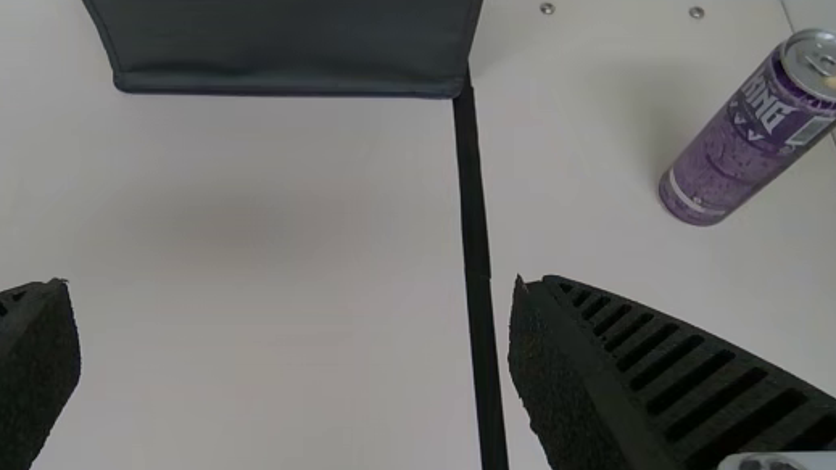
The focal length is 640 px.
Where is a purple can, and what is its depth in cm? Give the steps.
Position in the image: (757, 129)
Endpoints: (734, 93), (791, 163)
Apparent size = sqrt((791 - 734)^2 + (163 - 93)^2) = 90 px
Physical size ≈ 5.8 cm
Distance = focal length * physical size / apparent size = 640 * 5.8 / 90 = 41.2 cm
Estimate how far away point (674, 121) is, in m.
0.535
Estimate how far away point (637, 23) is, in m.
0.581
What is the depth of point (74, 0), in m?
0.582
